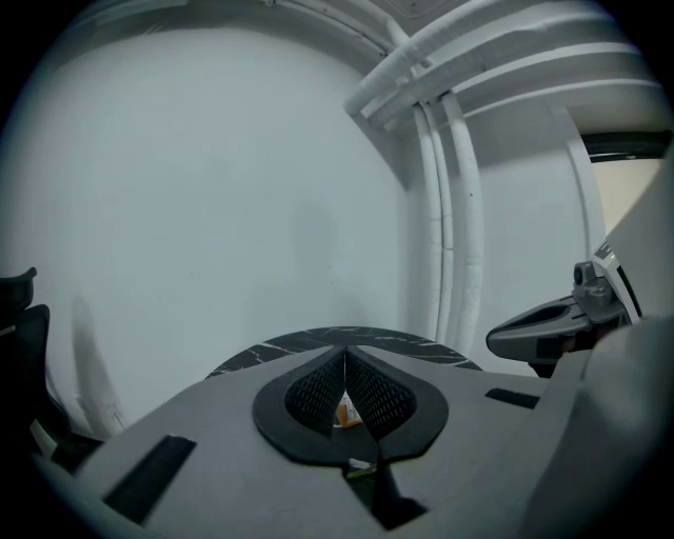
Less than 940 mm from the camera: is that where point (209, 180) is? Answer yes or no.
yes
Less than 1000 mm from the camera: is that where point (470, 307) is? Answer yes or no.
yes
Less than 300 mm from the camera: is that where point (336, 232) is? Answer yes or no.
no
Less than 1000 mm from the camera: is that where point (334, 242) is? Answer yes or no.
yes
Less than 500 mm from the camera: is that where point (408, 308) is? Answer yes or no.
no
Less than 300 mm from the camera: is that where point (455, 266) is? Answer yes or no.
no
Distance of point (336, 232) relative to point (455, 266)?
582 mm
